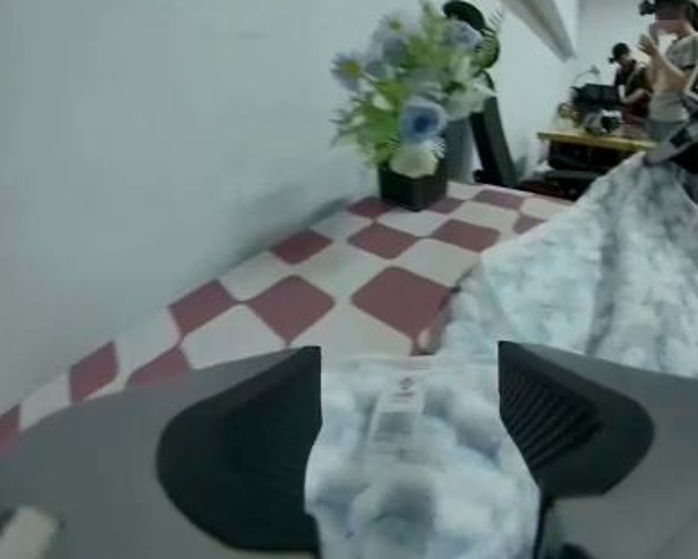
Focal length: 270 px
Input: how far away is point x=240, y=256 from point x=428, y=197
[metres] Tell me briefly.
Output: Straight line: 0.301 meters.
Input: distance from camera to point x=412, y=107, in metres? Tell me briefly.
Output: Somewhere near 0.189 meters.
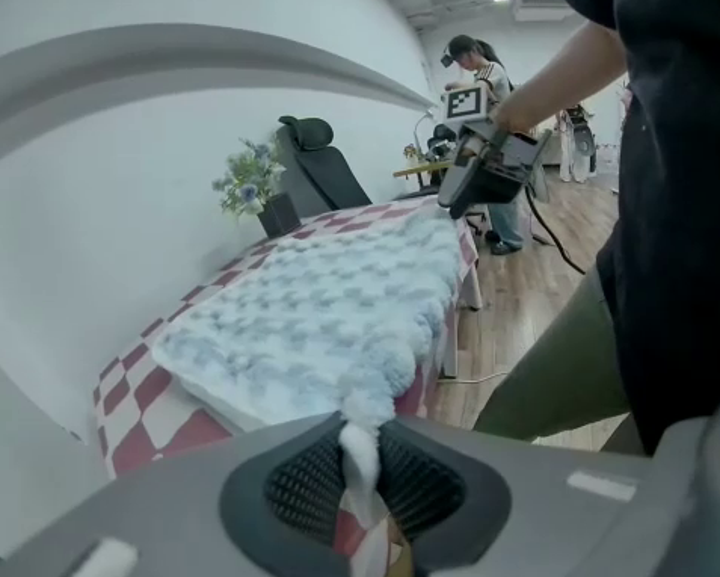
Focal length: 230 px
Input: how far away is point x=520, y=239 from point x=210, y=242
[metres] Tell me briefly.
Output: Straight line: 1.975 meters.
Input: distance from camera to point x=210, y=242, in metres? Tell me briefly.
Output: Somewhere near 0.633 meters.
